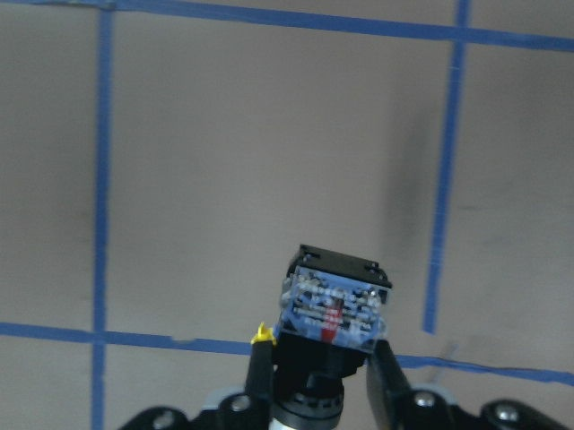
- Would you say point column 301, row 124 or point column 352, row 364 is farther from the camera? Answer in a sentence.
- Point column 301, row 124 is further.
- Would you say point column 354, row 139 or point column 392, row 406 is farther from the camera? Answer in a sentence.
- Point column 354, row 139 is further.
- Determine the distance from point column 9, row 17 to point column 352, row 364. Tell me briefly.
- Around 31 cm, point to point.
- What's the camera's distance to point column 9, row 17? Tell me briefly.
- 28 cm or so.
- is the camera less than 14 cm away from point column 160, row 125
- no
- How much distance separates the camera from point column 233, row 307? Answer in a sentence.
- That's 31 cm.
